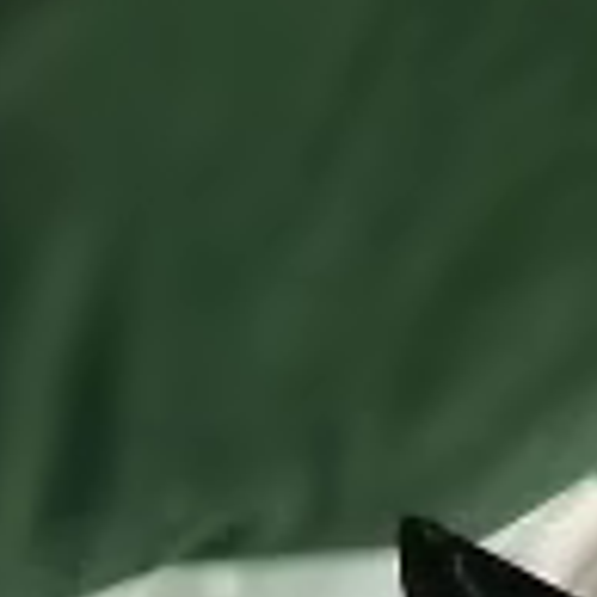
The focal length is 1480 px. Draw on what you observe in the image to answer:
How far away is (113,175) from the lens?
0.191m

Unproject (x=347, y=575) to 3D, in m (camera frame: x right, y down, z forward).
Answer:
(0.010, 0.057, 0.305)

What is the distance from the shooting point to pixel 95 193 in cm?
19.0

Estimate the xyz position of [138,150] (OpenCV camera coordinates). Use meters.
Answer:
(-0.021, -0.019, 0.194)

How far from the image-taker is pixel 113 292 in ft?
0.663

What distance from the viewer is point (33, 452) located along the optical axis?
0.200m

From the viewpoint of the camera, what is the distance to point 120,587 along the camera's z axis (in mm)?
234

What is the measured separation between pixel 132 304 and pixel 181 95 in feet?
0.100

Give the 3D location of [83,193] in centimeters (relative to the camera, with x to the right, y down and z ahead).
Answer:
(-2.7, -1.3, 18.8)

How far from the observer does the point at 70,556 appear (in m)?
0.217

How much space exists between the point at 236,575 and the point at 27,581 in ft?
0.202

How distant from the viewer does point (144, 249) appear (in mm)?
204

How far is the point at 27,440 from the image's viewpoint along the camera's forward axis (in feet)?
0.650

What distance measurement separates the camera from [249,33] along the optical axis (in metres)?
0.203

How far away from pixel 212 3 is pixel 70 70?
0.026 meters
